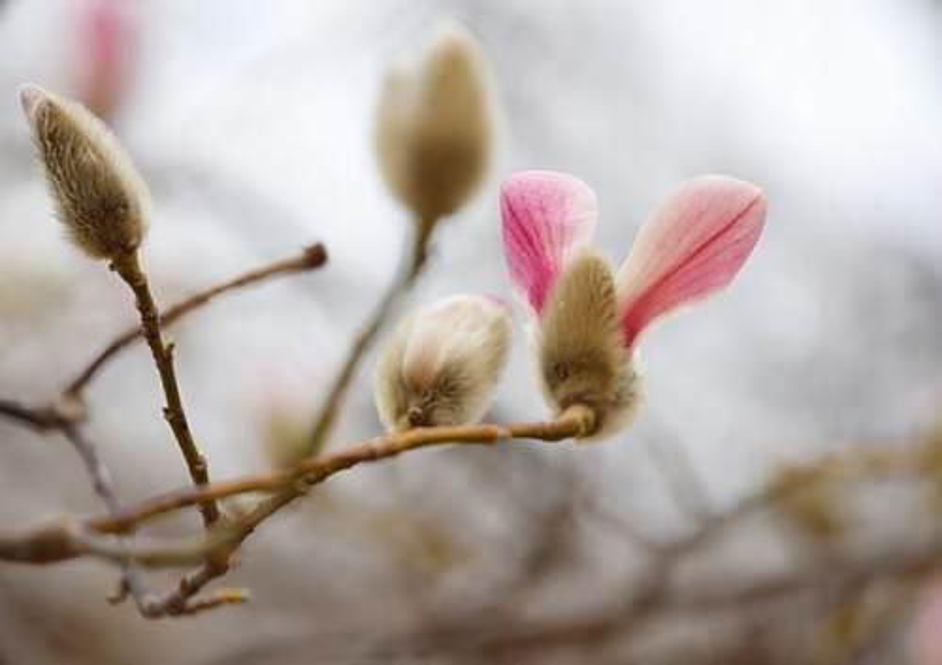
Guess the length of the furry bud scale at column 87, row 176. 0.026 metres
Can I get the width of the furry bud scale at column 87, row 176? 0.011 metres
Would a 0.04 metres slot accommodate the unopened bud at column 436, row 129 widthwise? yes
Looking at this photo, what's the depth of the furry bud scale at column 87, row 176? 0.227 metres
Calculate the distance from the unopened bud at column 436, row 129 to the furry bud scale at column 87, row 176. 0.083 metres
